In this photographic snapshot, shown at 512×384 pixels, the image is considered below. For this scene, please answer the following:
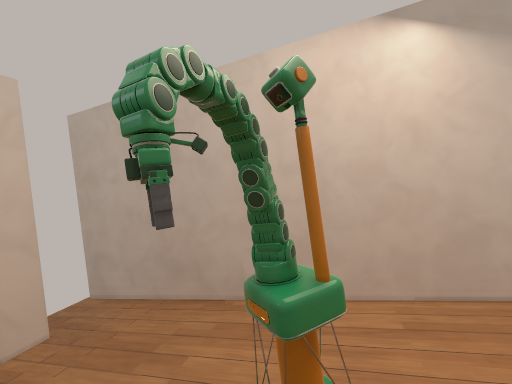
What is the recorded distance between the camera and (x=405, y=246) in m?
2.29

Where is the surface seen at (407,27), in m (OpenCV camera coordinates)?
(1.408, -1.529, 2.235)

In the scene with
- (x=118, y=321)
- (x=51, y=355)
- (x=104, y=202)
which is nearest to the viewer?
(x=51, y=355)

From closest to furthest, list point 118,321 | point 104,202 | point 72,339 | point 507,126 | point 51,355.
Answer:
point 507,126, point 51,355, point 72,339, point 118,321, point 104,202

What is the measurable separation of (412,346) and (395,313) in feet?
1.48

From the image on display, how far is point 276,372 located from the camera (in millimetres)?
1611

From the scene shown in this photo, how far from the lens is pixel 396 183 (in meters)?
2.30

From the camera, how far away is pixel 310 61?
8.228ft

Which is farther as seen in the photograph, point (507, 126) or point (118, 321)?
point (118, 321)

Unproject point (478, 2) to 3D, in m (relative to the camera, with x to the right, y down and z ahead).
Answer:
(1.916, -1.631, 2.069)

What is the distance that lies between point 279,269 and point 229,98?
0.59 metres

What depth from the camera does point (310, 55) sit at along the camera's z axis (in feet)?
8.22

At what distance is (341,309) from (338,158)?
1.87 meters

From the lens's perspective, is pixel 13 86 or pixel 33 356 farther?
pixel 13 86

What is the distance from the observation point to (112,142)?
3.35 m

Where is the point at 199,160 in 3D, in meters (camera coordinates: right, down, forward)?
(-0.691, -0.385, 2.941)

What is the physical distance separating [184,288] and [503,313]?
3.11 metres

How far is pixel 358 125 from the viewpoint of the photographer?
2387 millimetres

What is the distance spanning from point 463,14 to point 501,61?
1.720 feet

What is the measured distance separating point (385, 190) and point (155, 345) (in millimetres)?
2552

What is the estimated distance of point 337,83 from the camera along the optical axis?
2.43 m

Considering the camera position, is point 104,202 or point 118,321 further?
point 104,202

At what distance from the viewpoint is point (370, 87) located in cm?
234.4
